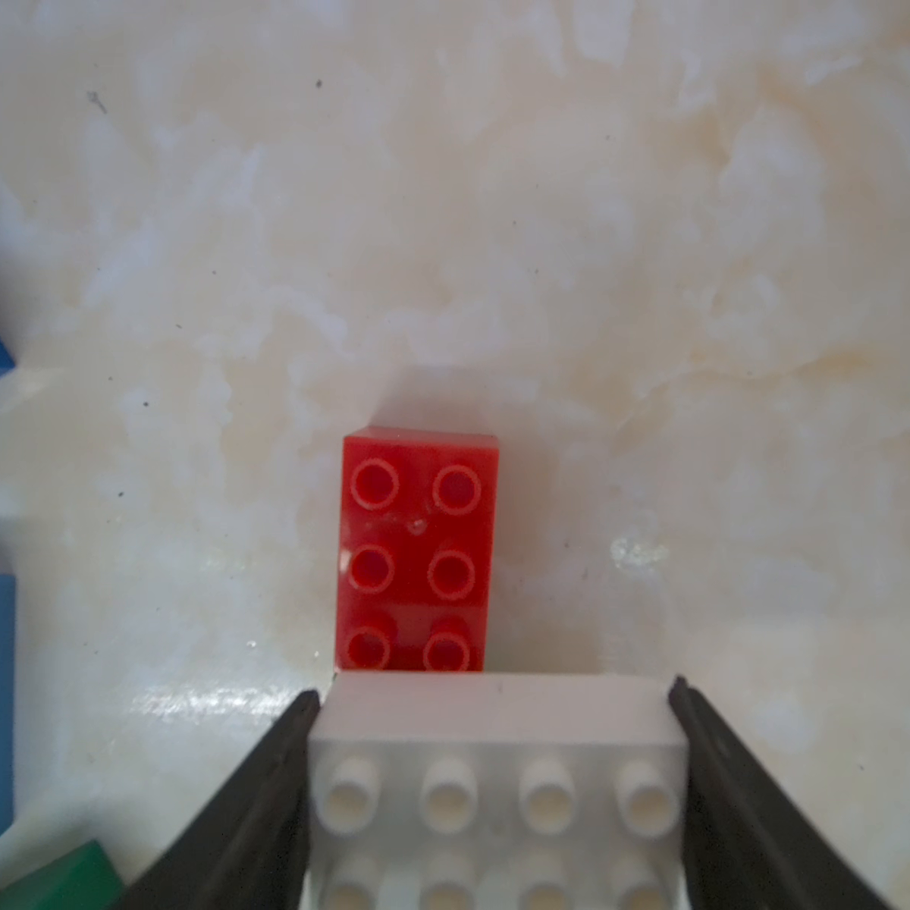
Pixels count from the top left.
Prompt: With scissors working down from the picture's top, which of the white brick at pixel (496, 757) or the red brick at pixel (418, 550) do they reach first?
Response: the red brick

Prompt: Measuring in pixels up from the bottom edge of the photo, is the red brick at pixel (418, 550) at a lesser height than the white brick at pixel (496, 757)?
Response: no

